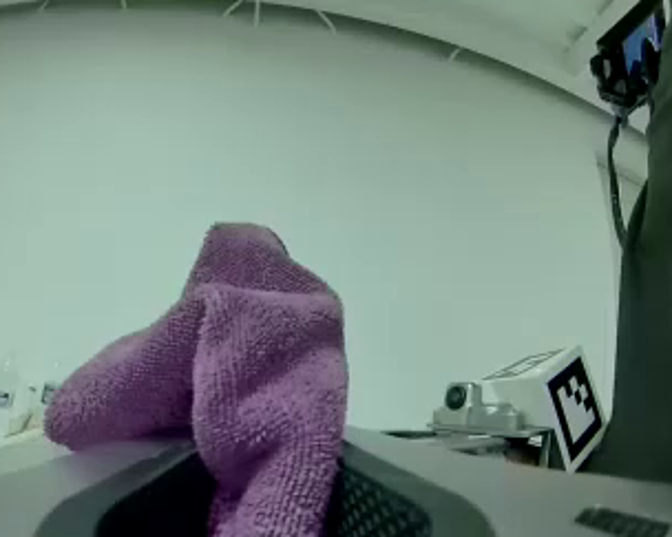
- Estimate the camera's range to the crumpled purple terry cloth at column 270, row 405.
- 8.1 cm from the camera.
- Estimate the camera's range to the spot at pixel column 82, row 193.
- 108.4 cm from the camera.
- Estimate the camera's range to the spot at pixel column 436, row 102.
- 159.8 cm from the camera.
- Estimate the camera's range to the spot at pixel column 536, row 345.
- 143.9 cm from the camera.
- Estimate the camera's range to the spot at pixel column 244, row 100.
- 134.8 cm from the camera.
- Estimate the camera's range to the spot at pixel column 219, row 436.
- 7.5 cm from the camera.
